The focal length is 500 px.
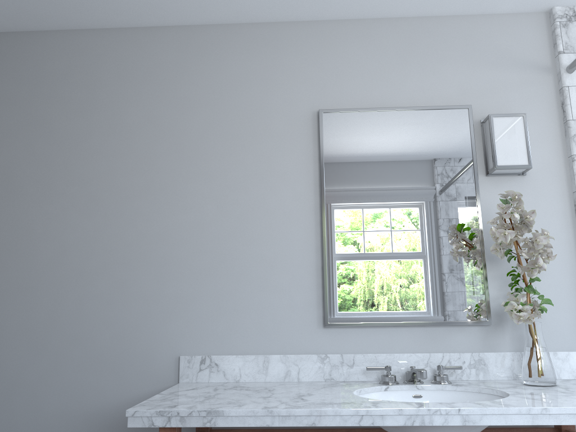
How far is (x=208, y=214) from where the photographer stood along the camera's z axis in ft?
7.38

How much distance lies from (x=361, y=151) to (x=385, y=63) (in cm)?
46

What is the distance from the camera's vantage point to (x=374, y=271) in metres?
2.14

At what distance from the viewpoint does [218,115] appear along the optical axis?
7.68ft

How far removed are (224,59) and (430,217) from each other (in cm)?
122

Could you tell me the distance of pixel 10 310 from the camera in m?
2.20

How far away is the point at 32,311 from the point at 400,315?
5.25 feet

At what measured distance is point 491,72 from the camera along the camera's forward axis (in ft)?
7.63

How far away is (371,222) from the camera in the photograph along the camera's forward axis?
218 centimetres

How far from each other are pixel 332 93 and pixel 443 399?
1.40m

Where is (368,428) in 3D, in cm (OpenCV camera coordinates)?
(32, 84, 198)

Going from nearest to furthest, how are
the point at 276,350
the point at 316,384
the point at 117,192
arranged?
1. the point at 316,384
2. the point at 276,350
3. the point at 117,192

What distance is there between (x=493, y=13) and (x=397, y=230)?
1164 mm

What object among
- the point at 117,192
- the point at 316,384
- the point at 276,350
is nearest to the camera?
the point at 316,384

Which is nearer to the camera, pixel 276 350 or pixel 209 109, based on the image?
pixel 276 350

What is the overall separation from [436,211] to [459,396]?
76cm

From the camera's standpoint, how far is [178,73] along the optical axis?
2392 mm

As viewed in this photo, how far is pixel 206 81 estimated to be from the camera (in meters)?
2.38

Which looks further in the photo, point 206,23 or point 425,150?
point 206,23

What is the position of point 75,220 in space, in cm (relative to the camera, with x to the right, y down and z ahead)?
(-97, 2, 227)

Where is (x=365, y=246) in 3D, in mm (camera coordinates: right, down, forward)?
(338, 130, 2163)

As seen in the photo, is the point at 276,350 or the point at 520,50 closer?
the point at 276,350

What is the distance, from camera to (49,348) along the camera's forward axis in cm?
216
